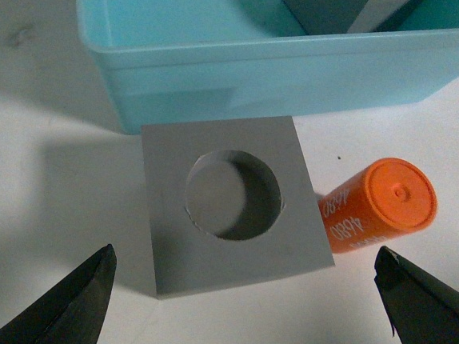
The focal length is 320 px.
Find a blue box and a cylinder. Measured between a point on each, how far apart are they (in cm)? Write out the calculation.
Blue box: pixel (197, 53), depth ≈ 17.7 cm
Cylinder: pixel (387, 202), depth ≈ 17.8 cm
Offset across the image ≈ 13.5 cm
Depth offset = 17.8 - 17.7 = 0.1 cm
Distance = √(offset across the image² + depth offset²) = √(13.5² + 0.1²) = 13.5 cm
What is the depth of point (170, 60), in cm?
17.8
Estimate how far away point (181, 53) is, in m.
0.174
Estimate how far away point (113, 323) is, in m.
0.205
